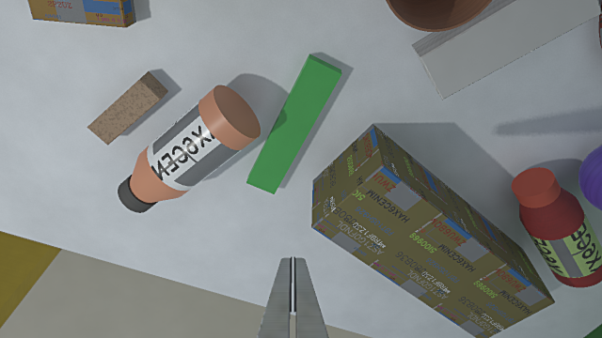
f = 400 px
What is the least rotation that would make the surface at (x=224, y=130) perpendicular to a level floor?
87 degrees
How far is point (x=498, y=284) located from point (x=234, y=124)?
233 millimeters
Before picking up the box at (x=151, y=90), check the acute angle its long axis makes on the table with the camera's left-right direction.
38 degrees
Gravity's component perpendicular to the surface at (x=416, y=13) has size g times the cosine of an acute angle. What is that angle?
83 degrees
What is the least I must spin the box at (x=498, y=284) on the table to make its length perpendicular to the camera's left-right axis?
54 degrees
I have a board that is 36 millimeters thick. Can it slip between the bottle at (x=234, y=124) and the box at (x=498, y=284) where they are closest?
yes
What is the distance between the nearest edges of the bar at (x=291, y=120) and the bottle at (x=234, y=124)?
10 millimeters
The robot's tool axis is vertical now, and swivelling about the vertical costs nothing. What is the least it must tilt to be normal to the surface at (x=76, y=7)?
0 degrees
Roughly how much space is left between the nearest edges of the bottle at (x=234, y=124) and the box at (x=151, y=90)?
18 millimeters
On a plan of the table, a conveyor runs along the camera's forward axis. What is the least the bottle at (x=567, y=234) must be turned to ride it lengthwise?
41 degrees
